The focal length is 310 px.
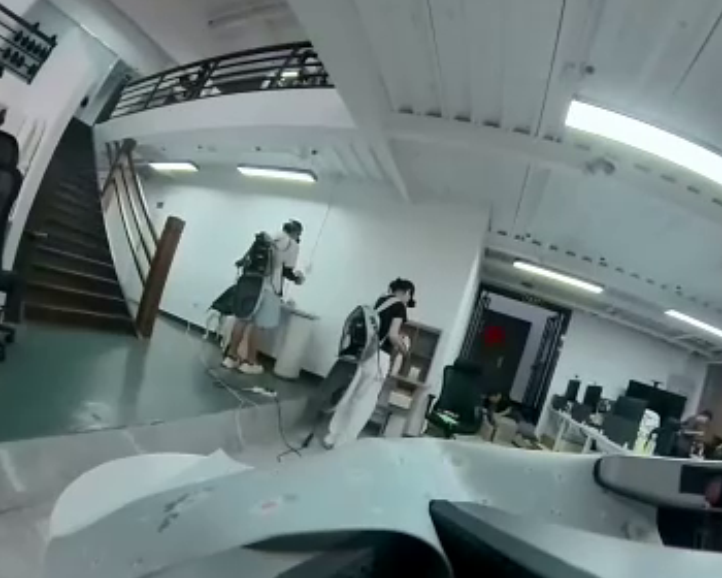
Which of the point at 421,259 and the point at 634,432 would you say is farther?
the point at 421,259

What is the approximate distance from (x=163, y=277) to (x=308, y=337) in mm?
1676

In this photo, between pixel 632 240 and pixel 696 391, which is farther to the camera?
pixel 696 391

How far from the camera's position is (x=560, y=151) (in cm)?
208.2

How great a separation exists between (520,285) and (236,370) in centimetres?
446.2

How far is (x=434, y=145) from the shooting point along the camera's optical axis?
286.4 centimetres

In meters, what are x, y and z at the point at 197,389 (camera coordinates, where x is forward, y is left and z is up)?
(2.150, 1.223, -0.682)

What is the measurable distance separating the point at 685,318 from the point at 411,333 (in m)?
3.850

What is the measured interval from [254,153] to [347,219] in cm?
162.6

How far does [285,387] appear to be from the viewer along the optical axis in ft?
9.781

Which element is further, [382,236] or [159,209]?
[159,209]

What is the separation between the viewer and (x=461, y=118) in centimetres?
239.4

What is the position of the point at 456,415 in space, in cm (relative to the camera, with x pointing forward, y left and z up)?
(305.6, -101.5, -136.1)

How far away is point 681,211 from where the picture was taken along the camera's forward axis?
1693mm

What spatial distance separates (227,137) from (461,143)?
9.150 ft

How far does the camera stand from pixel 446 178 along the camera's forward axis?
3341mm

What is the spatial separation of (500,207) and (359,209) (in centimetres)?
170.1

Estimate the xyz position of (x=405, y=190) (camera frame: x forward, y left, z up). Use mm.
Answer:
(3546, -476, 1121)

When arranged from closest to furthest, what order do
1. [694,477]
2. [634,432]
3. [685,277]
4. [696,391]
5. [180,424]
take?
[694,477] < [180,424] < [634,432] < [685,277] < [696,391]

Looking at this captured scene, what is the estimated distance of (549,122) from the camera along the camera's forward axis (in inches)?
78.13

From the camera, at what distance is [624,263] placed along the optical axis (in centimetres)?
318.2

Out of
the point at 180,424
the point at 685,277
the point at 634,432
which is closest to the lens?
the point at 180,424

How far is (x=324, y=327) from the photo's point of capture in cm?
374.3
